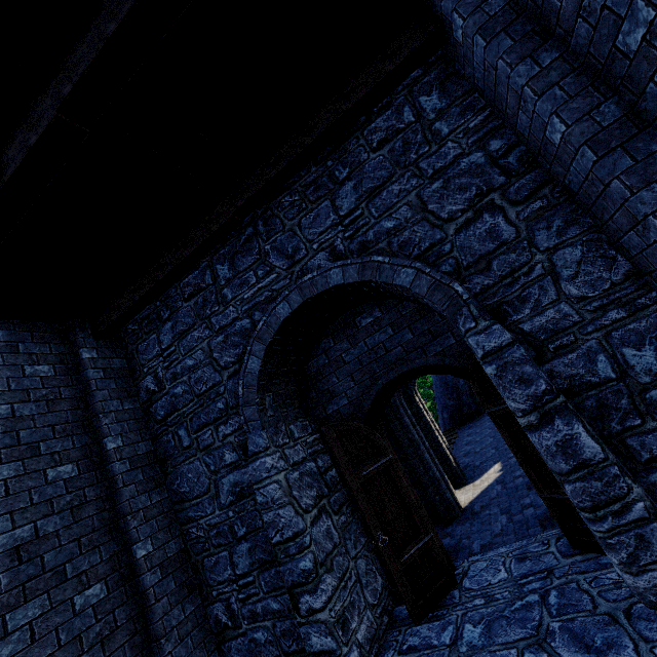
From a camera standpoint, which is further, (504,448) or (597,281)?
(504,448)

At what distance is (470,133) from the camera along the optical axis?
3.68 m

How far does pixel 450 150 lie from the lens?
3.75 metres

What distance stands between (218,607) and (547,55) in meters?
7.23

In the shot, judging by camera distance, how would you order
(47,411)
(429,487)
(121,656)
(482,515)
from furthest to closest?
(429,487)
(482,515)
(47,411)
(121,656)

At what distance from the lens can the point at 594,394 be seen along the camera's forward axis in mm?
3018

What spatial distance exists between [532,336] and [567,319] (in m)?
0.33

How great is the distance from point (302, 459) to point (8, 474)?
3499 mm

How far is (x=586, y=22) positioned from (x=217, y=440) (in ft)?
18.9

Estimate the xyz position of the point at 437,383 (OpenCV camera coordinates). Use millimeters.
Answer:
(6089, 3059, 18297)

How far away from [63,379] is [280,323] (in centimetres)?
346

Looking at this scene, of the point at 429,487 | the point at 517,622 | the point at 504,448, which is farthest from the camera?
the point at 504,448

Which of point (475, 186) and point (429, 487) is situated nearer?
point (475, 186)

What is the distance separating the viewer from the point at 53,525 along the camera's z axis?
12.9 ft

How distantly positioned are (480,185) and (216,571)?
600 cm

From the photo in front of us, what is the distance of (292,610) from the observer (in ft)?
13.3

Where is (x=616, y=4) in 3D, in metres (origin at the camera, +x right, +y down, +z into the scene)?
(1.88, -2.12, 2.15)

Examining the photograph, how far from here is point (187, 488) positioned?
493 cm

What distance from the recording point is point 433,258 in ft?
12.2

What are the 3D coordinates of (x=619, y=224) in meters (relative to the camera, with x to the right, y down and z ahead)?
(2.47, -0.89, 2.79)

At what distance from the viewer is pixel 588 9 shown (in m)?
2.35

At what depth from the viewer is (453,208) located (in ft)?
12.1

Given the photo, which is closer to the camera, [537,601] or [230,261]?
[537,601]
